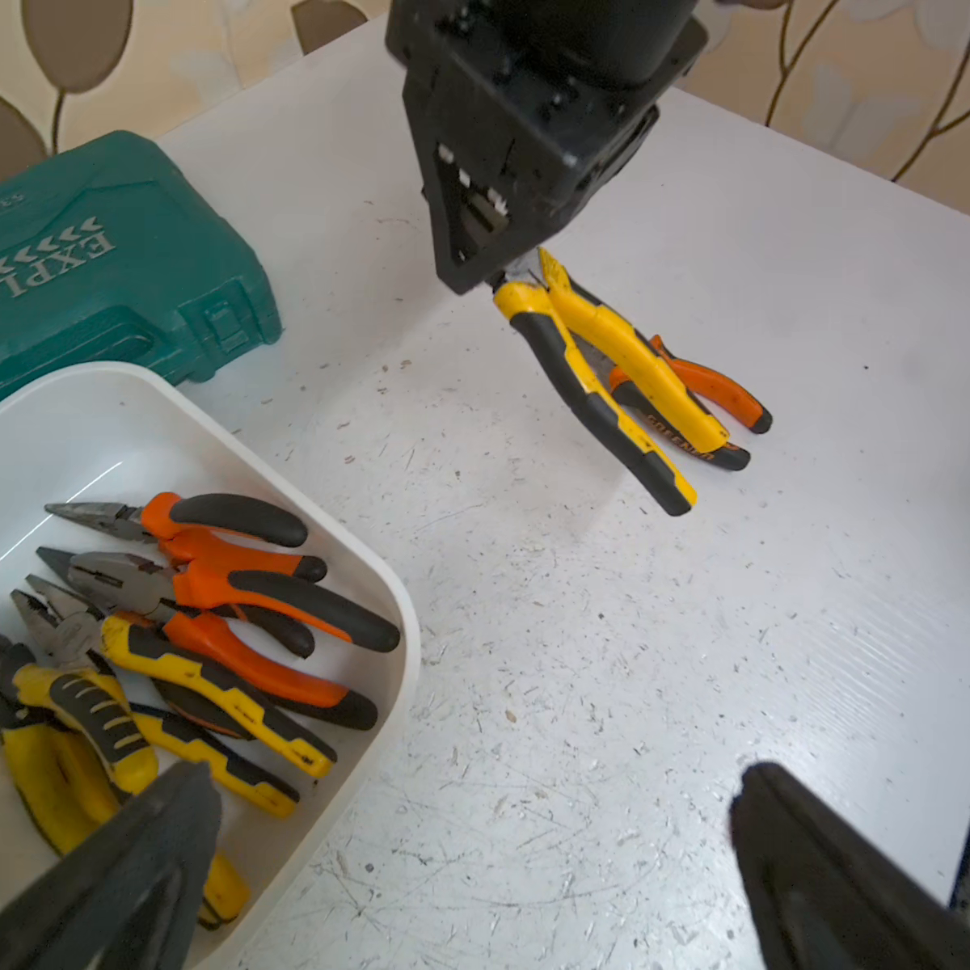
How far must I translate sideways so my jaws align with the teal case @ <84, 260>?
Around 23.6 cm to the left.
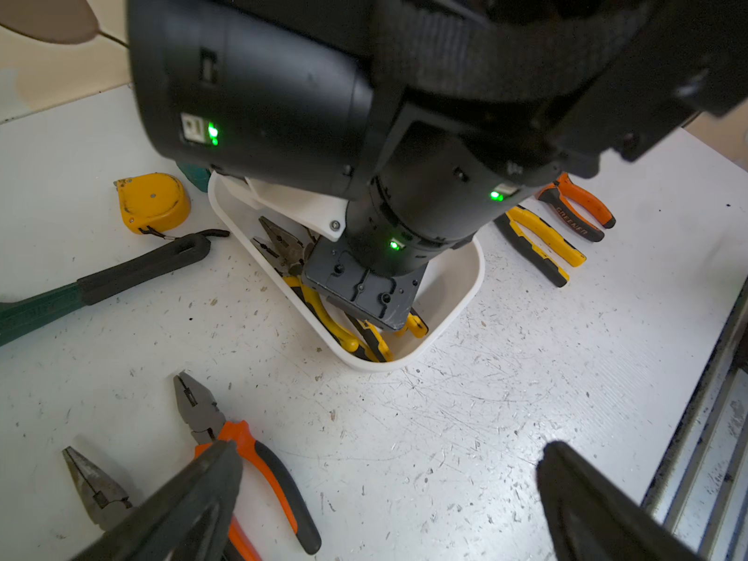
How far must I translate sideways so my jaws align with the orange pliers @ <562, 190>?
Around 22.3 cm to the right.
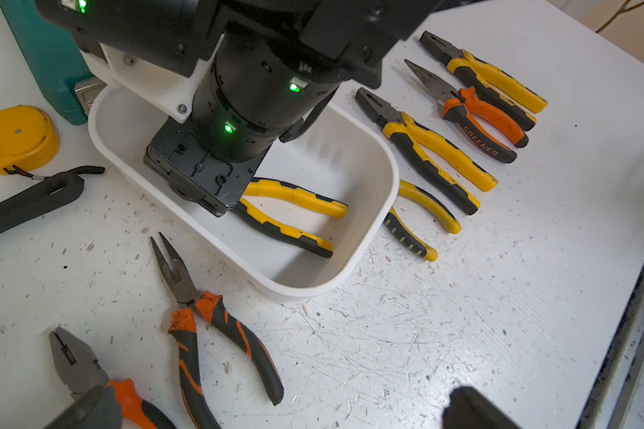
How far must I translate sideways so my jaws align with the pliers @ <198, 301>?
Around 6.7 cm to the left.
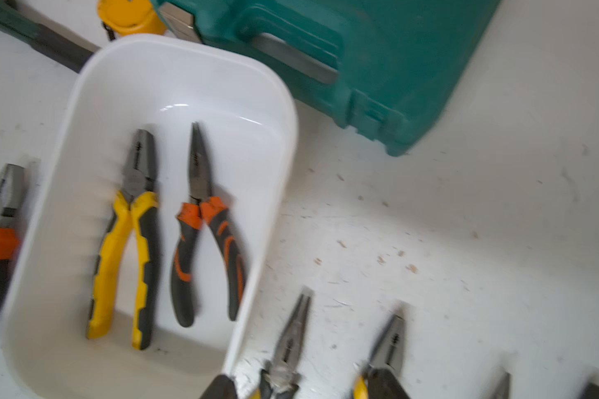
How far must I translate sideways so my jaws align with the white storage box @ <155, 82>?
Around 11.6 cm to the left.
